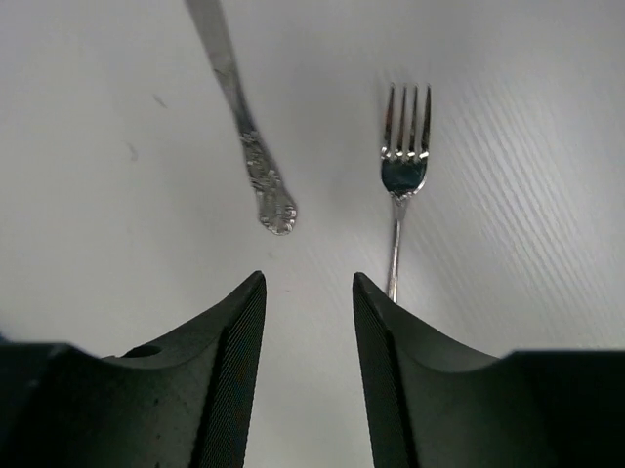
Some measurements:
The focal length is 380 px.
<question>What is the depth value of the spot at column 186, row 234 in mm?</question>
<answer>~282 millimetres</answer>
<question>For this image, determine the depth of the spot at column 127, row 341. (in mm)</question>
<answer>~325 millimetres</answer>
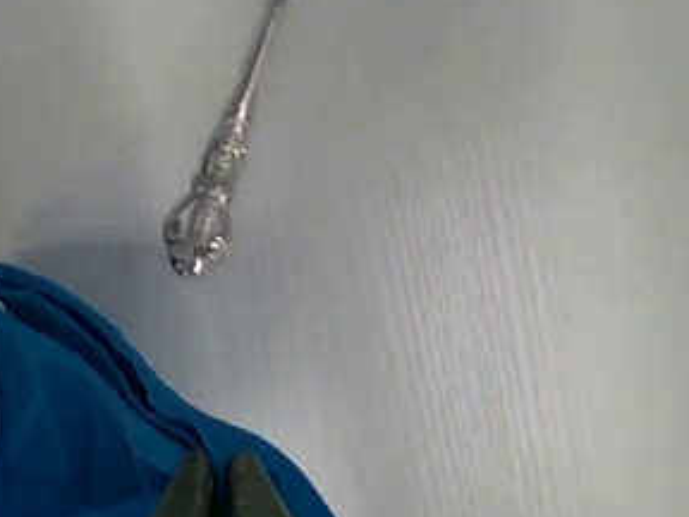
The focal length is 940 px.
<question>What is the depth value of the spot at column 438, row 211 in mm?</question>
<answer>~369 millimetres</answer>
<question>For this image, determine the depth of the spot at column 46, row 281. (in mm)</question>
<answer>~350 millimetres</answer>
